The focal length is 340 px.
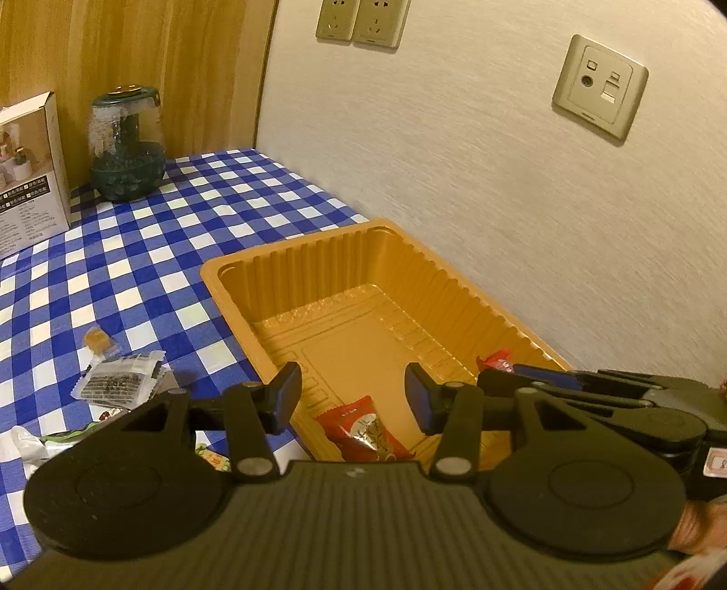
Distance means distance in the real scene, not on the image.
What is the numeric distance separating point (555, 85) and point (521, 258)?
0.202m

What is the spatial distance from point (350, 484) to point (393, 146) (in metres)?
0.444

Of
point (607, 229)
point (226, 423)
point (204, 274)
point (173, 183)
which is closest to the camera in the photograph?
point (226, 423)

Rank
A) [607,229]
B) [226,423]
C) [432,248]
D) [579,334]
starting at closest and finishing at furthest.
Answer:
[226,423] < [607,229] < [579,334] < [432,248]

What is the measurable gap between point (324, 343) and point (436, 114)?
0.985 feet

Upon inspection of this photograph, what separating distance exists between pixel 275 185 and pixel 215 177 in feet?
0.356

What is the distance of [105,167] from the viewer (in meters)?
0.367

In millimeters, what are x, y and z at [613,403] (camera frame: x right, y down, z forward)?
(118, 53, 113)

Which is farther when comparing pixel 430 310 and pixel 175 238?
pixel 175 238

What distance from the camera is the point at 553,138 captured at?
0.283m

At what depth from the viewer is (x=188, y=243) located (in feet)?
1.252

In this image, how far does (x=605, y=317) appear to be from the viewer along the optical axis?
0.977 ft

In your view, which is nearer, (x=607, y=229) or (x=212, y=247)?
(x=607, y=229)

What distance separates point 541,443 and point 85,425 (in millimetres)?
291

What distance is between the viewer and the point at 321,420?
8.90 inches

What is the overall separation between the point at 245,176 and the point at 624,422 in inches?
23.30

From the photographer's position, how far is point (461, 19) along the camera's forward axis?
29.0cm

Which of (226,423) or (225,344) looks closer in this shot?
(226,423)

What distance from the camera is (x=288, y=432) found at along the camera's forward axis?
234mm

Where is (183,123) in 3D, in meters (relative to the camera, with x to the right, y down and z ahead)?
(-0.315, -0.302, 0.516)

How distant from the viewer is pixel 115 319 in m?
0.271

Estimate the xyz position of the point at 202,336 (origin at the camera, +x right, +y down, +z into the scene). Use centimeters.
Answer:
(-13.8, 4.5, 28.5)

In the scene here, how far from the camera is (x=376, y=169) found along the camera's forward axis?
468 mm
